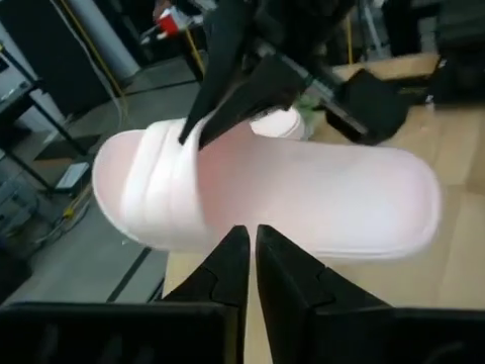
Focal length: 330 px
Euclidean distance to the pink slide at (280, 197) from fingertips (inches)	4
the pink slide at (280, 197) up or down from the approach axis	down
